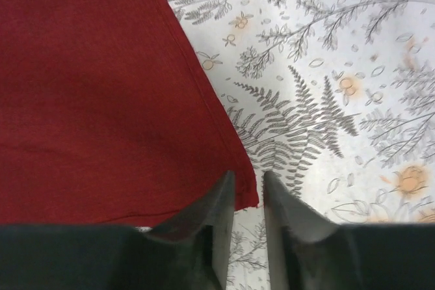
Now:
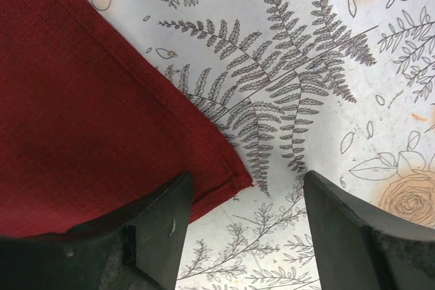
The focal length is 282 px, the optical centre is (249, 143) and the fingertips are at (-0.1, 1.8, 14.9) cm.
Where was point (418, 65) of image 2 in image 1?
[384, 144]
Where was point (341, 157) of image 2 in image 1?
[327, 196]
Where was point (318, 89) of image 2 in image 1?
[318, 143]
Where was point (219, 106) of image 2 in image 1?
[253, 138]
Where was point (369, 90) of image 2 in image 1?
[352, 151]
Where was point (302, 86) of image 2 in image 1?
[308, 139]
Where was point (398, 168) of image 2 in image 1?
[369, 216]
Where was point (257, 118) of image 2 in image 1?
[275, 152]
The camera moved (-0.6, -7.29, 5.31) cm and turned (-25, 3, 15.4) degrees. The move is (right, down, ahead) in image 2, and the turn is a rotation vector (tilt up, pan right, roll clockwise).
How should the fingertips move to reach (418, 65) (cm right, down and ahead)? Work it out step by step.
Same point in image 1: (384, 144)
Lens distortion: small
Without the rotation = (384, 144) rotated by (25, -3, -15.4) degrees = (360, -24)
Parallax in y = -24 − 65 = -89 px
Pixels from centre = -24 − 143 = -167 px
Depth = (focal length × move down − pixels from centre × move ahead) / parallax = (282 × (-7.29) − (-167) × 5.31) / (-89) = (-2055.78 − (-886.77)) / (-89) = -1169.01 / (-89) = 13.1 cm
Right of the camera = (x − centre x) × depth / focal length = (418 − 249) × 13.1 / 282 = 7.9 cm
Down from the camera = (y − centre y) × depth / focal length = (65 − 143) × 13.1 / 282 = -3.6 cm
Offset = (right, down, depth) − fingertips = (7.9, -3.6, 13.1) − (-0.1, 1.8, 14.9) = (8.0, -5.4, -1.8) cm
Between the fingers? no
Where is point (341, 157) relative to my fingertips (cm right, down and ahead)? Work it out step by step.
Same point in image 1: (327, 196)
Lens distortion: small
Without the rotation = (327, 196) rotated by (25, -3, -15.4) degrees = (308, 51)
Parallax in y = 51 − 157 = -106 px
Pixels from centre = 51 − 143 = -92 px
Depth = (focal length × move down − pixels from centre × move ahead) / parallax = (282 × (-7.29) − (-92) × 5.31) / (-106) = (-2055.78 − (-488.52)) / (-106) = -1567.26 / (-106) = 14.8 cm
Right of the camera = (x − centre x) × depth / focal length = (341 − 249) × 14.8 / 282 = 4.8 cm
Down from the camera = (y − centre y) × depth / focal length = (157 − 143) × 14.8 / 282 = 0.7 cm
Offset = (right, down, depth) − fingertips = (4.8, 0.7, 14.8) − (-0.1, 1.8, 14.9) = (4.9, -1.1, -0.1) cm
Between the fingers? maybe
